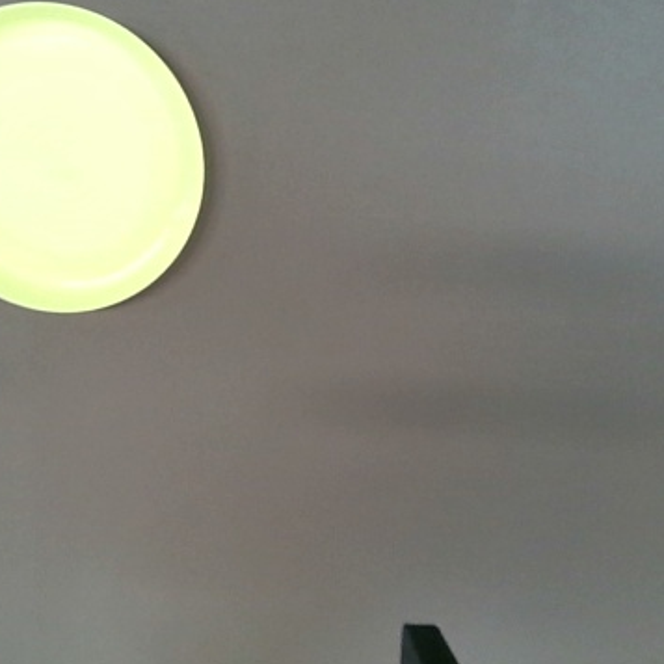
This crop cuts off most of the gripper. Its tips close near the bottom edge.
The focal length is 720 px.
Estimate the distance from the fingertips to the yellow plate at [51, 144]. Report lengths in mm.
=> About 374 millimetres.
